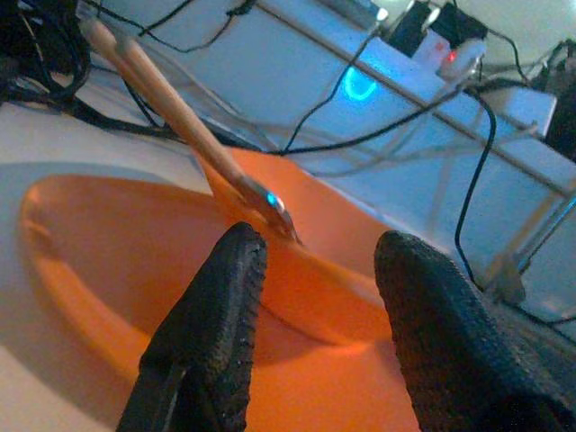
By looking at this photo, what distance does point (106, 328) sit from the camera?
12.8cm

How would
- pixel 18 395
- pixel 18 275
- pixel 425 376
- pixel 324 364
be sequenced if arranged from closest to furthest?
1. pixel 425 376
2. pixel 18 395
3. pixel 18 275
4. pixel 324 364

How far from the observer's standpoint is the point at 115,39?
0.073 meters

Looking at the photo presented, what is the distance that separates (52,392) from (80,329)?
0.067 ft

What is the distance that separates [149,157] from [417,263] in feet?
1.050

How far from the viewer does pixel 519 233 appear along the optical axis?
580 mm

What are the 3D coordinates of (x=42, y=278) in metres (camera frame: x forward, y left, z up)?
(0.129, 0.090, -0.021)

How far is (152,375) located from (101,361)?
3.27 inches

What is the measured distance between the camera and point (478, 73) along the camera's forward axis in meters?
0.511

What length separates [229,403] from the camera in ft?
0.200

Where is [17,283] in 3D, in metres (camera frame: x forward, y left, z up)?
(0.137, 0.105, -0.024)

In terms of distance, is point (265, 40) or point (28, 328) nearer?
point (28, 328)

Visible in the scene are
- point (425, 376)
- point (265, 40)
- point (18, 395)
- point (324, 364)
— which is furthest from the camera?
point (265, 40)

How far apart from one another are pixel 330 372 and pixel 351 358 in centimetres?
2.6

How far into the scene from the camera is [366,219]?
1.021 ft

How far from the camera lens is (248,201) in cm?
12.3

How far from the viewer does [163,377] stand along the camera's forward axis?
0.191 ft

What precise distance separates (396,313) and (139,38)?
0.535 m

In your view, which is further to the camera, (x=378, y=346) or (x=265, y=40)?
(x=265, y=40)

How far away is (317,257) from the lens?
0.136 metres

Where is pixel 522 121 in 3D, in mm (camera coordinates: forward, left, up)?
(480, -303, 132)

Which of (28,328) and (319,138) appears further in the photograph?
(319,138)

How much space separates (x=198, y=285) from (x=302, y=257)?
69 millimetres
